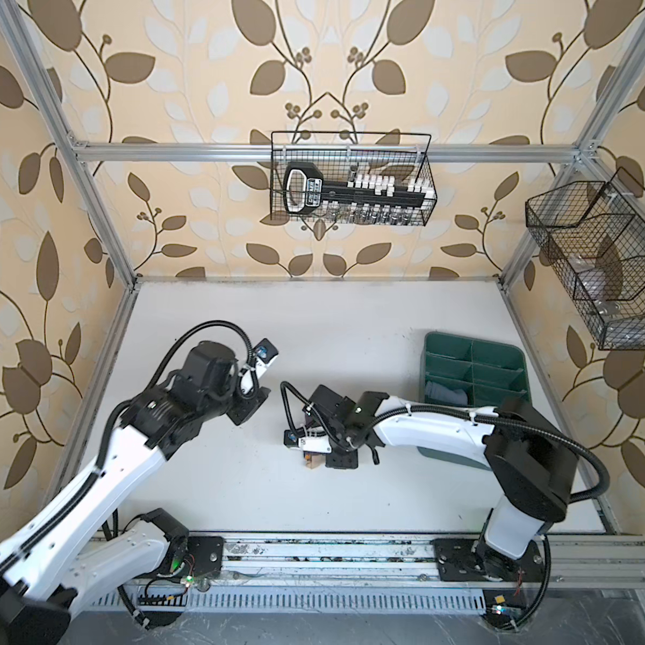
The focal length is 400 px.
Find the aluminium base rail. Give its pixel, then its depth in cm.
(595, 572), 74.8 cm
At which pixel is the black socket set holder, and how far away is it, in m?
(362, 196), 0.843 m
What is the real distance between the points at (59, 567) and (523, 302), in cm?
127.2
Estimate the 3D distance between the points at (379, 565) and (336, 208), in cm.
72.5
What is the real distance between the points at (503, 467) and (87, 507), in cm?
46.1
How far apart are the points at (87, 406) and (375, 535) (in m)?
0.752
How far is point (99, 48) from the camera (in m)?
0.789
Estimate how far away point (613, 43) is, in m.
0.776
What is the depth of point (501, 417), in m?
0.495
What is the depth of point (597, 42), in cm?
77.8
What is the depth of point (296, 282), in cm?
123.6
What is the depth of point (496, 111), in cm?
87.3
